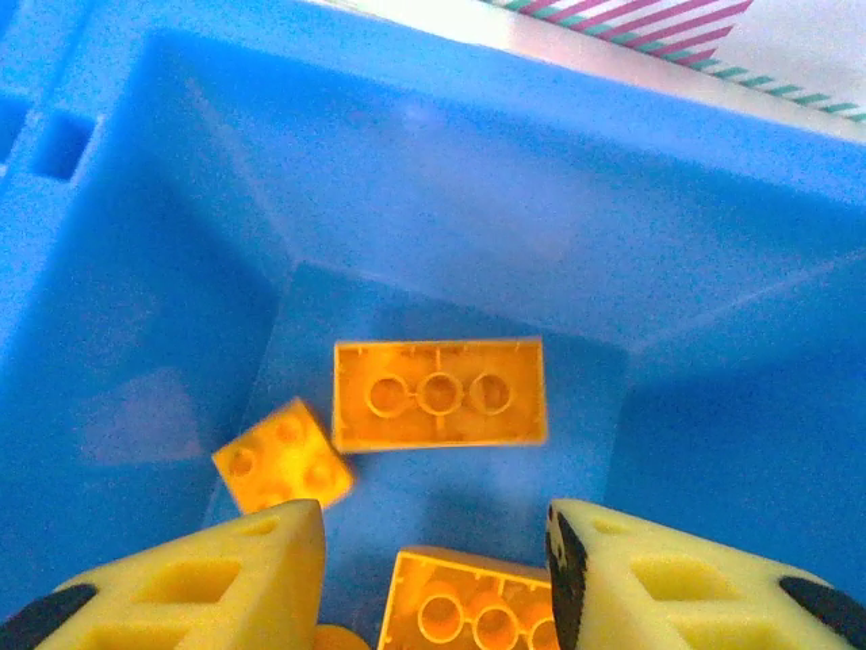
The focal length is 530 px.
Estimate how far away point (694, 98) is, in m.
0.231
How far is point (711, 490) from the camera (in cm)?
12.8
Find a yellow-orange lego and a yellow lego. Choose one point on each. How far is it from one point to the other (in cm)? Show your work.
Yellow-orange lego: at (455, 601), depth ≈ 14.7 cm
Yellow lego: at (425, 393), depth ≈ 15.6 cm
Difference across the image ≈ 5.8 cm
Depth difference = 15.6 - 14.7 = 0.9 cm
Total distance = √(difference across the image² + depth difference²) = √(5.8² + 0.9²) = 5.9 cm
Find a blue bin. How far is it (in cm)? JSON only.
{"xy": [169, 264], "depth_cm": 10.8}
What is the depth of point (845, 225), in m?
0.090
